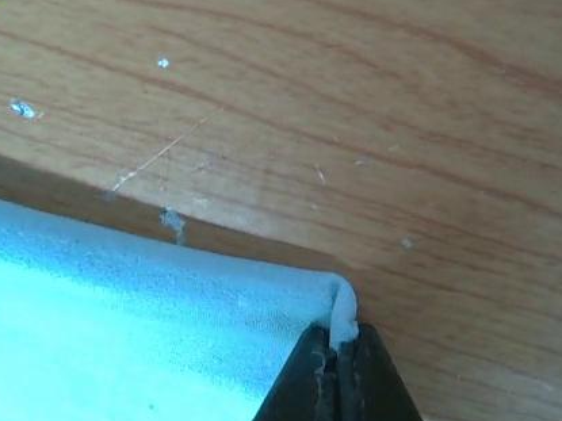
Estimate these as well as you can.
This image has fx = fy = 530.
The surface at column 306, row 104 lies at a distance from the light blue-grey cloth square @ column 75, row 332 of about 6.4 centimetres.
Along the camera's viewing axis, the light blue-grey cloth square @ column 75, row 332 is 11.0 centimetres out.
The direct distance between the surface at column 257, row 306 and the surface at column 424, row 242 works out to 3.1 centimetres.
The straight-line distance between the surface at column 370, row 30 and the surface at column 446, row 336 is 5.4 centimetres.
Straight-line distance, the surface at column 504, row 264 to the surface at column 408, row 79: 3.5 centimetres.
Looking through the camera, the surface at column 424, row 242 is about 9.0 centimetres away.
